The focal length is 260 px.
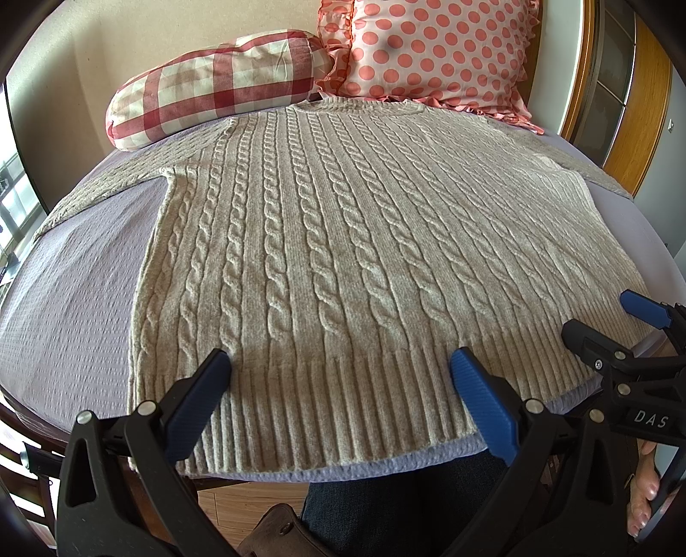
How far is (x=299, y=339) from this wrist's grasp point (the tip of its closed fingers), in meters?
0.021

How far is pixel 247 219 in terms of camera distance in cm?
18.3

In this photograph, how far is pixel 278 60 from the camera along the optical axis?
31.9cm

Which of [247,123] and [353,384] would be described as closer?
[353,384]

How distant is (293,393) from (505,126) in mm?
540

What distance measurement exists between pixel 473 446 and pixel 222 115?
526 millimetres

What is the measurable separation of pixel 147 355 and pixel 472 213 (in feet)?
0.797

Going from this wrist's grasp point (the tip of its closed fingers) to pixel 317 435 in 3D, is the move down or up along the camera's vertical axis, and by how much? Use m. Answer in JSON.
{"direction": "down", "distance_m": 0.033}

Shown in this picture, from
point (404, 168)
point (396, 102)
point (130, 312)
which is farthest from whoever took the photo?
point (396, 102)

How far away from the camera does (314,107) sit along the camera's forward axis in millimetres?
371

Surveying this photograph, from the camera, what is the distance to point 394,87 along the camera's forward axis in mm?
385

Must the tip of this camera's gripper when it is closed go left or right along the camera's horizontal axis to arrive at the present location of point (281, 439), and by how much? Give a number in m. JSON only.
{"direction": "left", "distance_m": 0.025}

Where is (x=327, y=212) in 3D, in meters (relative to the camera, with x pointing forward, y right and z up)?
(0.187, -0.009, 0.047)

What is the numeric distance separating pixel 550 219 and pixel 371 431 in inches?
9.41

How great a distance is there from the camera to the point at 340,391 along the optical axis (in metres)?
0.111

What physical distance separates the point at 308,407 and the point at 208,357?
0.161 ft

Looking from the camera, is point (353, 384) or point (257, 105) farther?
point (257, 105)

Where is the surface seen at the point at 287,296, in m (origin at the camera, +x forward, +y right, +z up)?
(0.142, -0.029, -0.010)

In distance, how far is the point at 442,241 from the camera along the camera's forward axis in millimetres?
169

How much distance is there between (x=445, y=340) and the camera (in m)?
0.125

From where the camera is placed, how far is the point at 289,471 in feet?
0.291

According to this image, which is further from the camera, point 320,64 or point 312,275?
point 320,64

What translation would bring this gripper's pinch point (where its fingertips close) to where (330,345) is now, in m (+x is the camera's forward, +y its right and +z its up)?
(-0.006, -0.004, 0.003)

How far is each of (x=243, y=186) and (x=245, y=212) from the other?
4.0 cm

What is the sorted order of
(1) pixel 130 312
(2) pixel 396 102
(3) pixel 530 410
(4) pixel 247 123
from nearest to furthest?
(3) pixel 530 410
(1) pixel 130 312
(4) pixel 247 123
(2) pixel 396 102

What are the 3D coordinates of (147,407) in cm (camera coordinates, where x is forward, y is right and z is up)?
(6.2, -6.4, -4.3)

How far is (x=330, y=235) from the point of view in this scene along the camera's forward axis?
0.565 ft
